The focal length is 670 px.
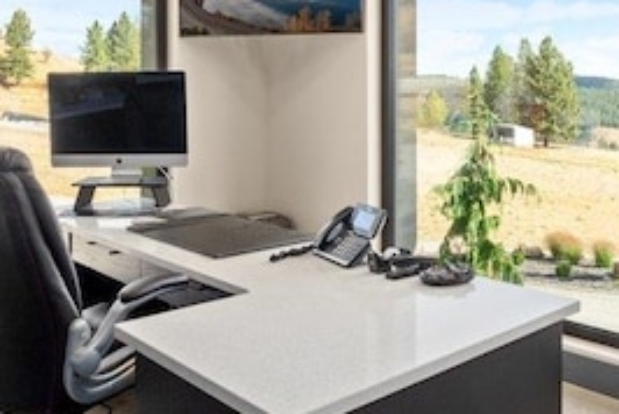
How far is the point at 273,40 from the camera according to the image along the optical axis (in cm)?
459

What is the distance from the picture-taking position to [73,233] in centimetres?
285

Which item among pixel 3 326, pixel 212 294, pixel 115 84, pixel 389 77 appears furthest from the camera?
pixel 389 77

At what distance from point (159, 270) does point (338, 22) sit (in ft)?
7.14

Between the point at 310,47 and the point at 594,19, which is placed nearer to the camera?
the point at 594,19

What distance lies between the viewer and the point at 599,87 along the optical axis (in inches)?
131

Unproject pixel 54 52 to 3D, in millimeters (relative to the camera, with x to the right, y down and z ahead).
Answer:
(-1518, -921, 3821)

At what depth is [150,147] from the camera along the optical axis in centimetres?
322

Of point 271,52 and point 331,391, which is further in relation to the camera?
point 271,52

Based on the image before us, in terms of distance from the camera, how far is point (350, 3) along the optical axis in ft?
12.8

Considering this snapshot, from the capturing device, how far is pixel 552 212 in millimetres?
3587

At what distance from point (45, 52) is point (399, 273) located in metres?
2.77

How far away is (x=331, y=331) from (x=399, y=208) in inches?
109

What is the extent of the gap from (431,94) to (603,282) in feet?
4.47

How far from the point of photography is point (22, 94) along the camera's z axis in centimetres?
375

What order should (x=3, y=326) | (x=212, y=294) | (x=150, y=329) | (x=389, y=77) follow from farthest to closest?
1. (x=389, y=77)
2. (x=212, y=294)
3. (x=3, y=326)
4. (x=150, y=329)

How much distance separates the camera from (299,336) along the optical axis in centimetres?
153

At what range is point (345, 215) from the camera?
2.22 metres

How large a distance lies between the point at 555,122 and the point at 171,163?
76.9 inches

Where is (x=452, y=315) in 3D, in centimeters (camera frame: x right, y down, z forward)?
(34, 25, 169)

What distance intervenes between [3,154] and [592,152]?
9.00ft

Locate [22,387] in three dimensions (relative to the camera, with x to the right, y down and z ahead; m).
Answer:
(-0.83, 0.51, 1.96)

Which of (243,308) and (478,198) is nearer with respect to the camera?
(243,308)
